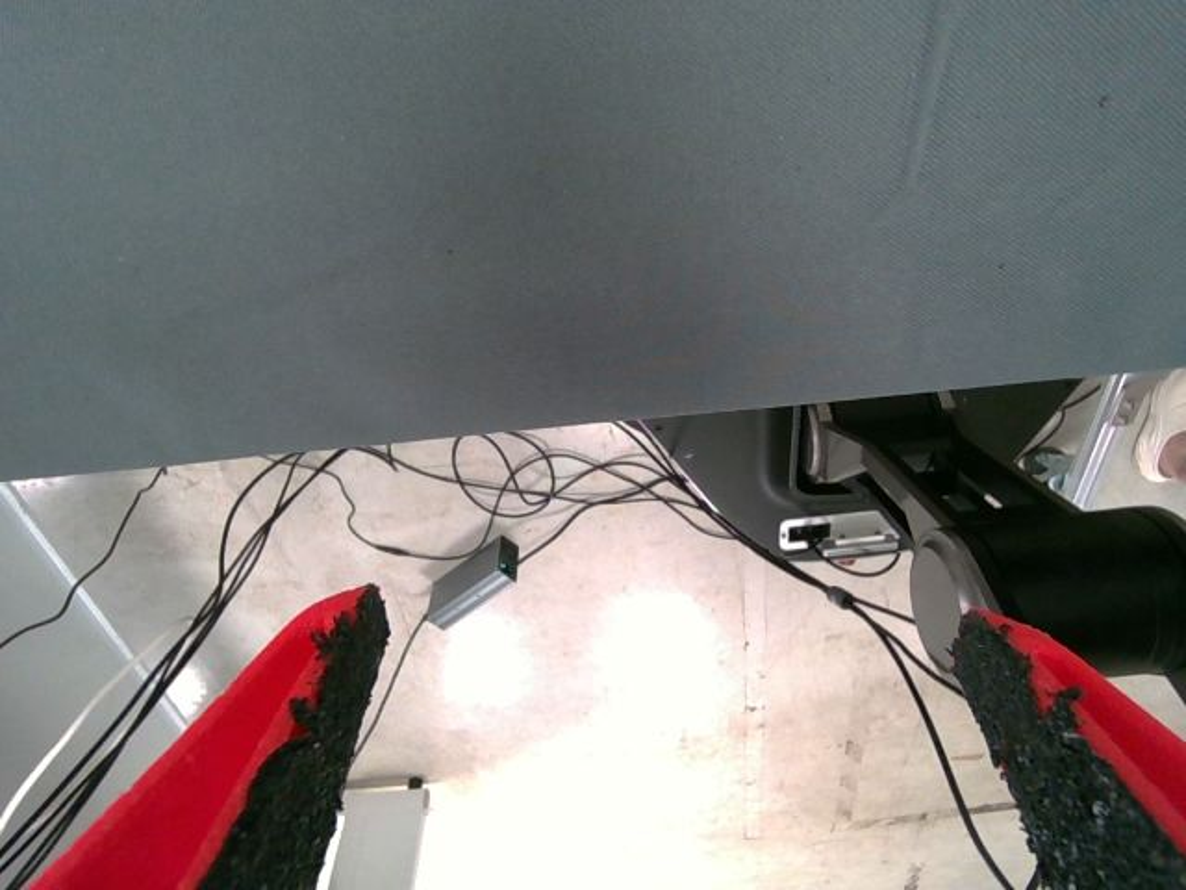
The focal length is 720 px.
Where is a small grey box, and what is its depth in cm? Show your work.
Pixel: (492, 570)
Edge pixels: (427, 612), (518, 551)
Span in pixels = sqrt((518 - 427)^2 + (612 - 551)^2) = 110 px
Real span: about 22.1 cm
Depth = focal length * real span / span in pixels = 720 * 22.1 / 110 = 144.7 cm
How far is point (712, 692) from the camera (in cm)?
182.9
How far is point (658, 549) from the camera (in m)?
1.514
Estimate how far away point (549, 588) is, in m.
1.570
